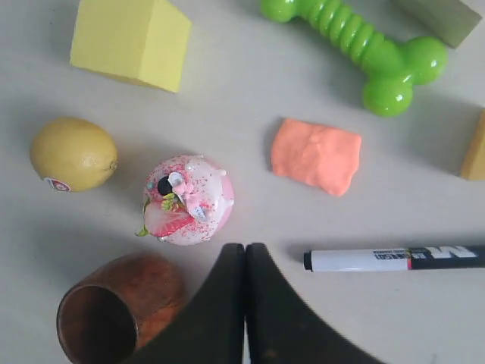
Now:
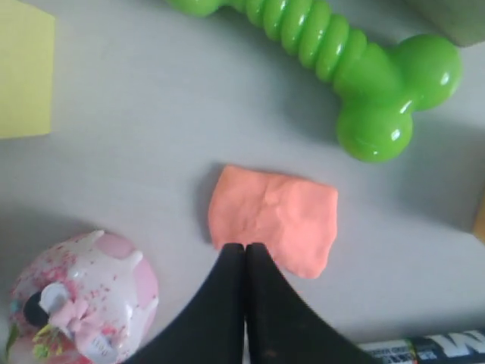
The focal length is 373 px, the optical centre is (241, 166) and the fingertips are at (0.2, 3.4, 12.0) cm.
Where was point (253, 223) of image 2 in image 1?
[301, 154]
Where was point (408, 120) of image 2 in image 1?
[409, 88]
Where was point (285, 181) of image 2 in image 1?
[324, 129]
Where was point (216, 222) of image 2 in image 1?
[276, 154]
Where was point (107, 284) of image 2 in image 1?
[206, 177]
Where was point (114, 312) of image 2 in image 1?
[208, 194]
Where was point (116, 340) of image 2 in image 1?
[208, 211]
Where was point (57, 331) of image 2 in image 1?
[176, 198]
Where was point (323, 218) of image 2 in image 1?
[349, 154]
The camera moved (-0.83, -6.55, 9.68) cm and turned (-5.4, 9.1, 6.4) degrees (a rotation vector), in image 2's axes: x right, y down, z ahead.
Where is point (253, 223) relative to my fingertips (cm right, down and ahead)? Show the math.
Match in image 1: (301, 154)
Lens distortion: small
Corrected for the turn = (301, 154) rotated by (5.4, -9.1, -6.4) degrees = (238, 116)
Shift in y = 116 - 223 = -107 px
Pixels from centre = 116 - 166 = -50 px
Depth = (focal length * move down - pixels from centre * move ahead) / shift = (373 * (-6.55) - (-50) * 9.68) / (-107) = (-2443.15 - (-484)) / (-107) = -1959.15 / (-107) = 18.3 cm
Right of the camera = (x - centre x) * depth / focal length = (253 - 241) * 18.3 / 373 = 0.6 cm
Down from the camera = (y - centre y) * depth / focal length = (223 - 166) * 18.3 / 373 = 2.8 cm
Offset = (right, down, depth) - fingertips = (0.6, 2.8, 18.3) - (0.2, 3.4, 12.0) = (0.4, -0.6, 6.3) cm
Would the fingertips close on that exact spot? no
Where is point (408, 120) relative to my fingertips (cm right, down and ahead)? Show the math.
Match in image 1: (409, 88)
Lens distortion: small
Corrected for the turn = (409, 88) rotated by (5.4, -9.1, -6.4) degrees = (334, 41)
Shift in y = 41 - 120 = -79 px
Pixels from centre = 41 - 166 = -125 px
Depth = (focal length * move down - pixels from centre * move ahead) / shift = (373 * (-6.55) - (-125) * 9.68) / (-79) = (-2443.15 - (-1210)) / (-79) = -1233.15 / (-79) = 15.6 cm
Right of the camera = (x - centre x) * depth / focal length = (408 - 241) * 15.6 / 373 = 7.0 cm
Down from the camera = (y - centre y) * depth / focal length = (120 - 166) * 15.6 / 373 = -1.9 cm
Offset = (right, down, depth) - fingertips = (7.0, -1.9, 15.6) - (0.2, 3.4, 12.0) = (6.8, -5.3, 3.6) cm
Would the fingertips close on that exact spot? no
